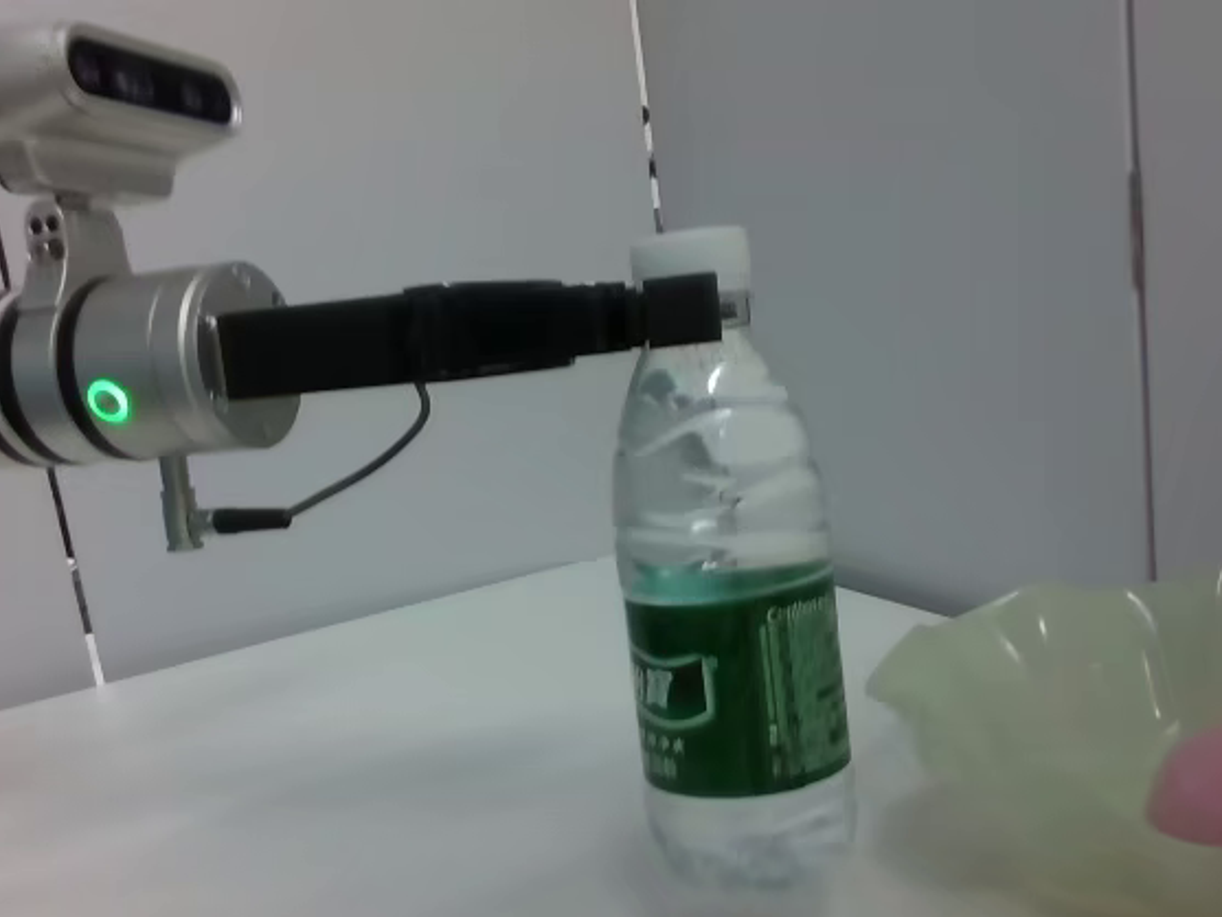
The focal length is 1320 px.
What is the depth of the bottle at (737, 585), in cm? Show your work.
True size: about 5.7 cm
Edges: (625, 597), (830, 576)
Apparent size = sqrt((830 - 625)^2 + (597 - 576)^2) = 206 px
Distance = focal length * true size / apparent size = 1320 * 5.7 / 206 = 36.5 cm
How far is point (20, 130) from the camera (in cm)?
37.6
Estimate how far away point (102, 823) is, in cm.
57.2
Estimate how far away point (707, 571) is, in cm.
35.6
